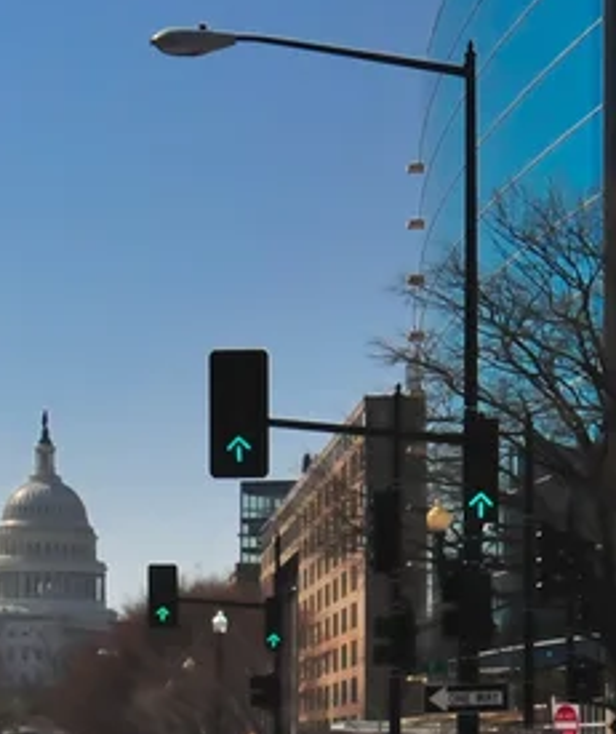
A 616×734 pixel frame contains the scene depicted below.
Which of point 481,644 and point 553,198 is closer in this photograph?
point 481,644

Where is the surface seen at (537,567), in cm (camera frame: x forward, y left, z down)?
(4229, -443, 386)

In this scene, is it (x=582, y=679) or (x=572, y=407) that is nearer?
(x=582, y=679)

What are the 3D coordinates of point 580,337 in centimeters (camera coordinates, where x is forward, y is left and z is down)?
(5317, -663, -71)

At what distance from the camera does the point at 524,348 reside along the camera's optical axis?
177 feet

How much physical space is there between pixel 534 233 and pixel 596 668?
61.3 feet

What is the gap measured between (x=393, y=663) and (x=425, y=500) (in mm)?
33540

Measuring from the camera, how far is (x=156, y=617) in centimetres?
4161

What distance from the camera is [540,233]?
56405 millimetres

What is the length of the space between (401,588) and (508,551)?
4909 cm

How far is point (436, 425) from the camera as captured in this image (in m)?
57.1

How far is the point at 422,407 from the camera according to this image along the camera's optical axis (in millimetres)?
56821

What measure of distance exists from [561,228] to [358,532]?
9.48 m

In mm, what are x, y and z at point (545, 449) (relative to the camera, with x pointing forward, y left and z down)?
(52807, -5737, 2000)

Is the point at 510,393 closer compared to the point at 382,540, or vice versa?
the point at 382,540

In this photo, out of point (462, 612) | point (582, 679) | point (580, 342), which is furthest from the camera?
point (580, 342)

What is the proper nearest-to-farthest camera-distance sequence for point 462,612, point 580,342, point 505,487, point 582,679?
point 462,612
point 582,679
point 580,342
point 505,487

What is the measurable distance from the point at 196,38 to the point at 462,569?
614 cm

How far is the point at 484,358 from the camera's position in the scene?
56.0 metres

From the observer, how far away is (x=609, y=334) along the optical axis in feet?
177

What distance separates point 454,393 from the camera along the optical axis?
5465 cm

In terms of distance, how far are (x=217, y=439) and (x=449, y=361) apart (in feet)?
124

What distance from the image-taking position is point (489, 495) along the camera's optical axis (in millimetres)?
23090
